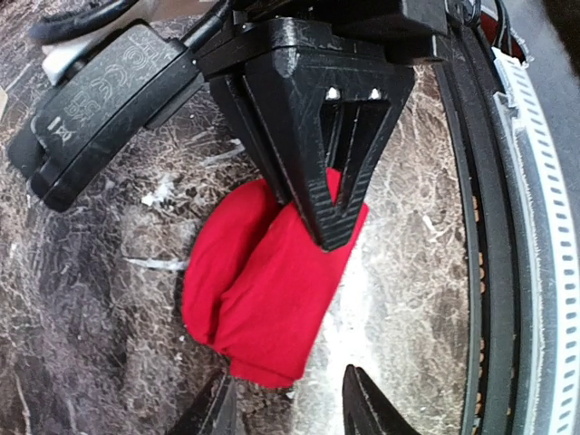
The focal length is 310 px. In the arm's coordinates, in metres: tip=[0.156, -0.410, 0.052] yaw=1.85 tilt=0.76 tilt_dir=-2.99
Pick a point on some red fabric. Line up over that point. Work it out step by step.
Red fabric: at (260, 287)
Where the gripper would land: (285, 375)
Offset right in the image: about -0.009 m
Offset up in the image: about 0.032 m
Image right, in the arm's axes = (cos(yaw), sin(yaw)) = (cos(1.85), sin(1.85)) = (-0.276, 0.961)
Image up, in the arm's axes = (-sin(yaw), cos(yaw)) = (-0.961, -0.276)
Move = offset right * image right + offset up * image up = -0.009 * (-0.276, 0.961) + 0.032 * (-0.961, -0.276) = (-0.028, -0.017) m
Target = tip + move = (0.156, -0.410) + (-0.028, -0.017) = (0.128, -0.427) m
Distance to move = sqrt((-0.028)^2 + (-0.017)^2) = 0.033 m
Lined up before moving (within 0.02 m)? 0.033 >= 0.02, so no
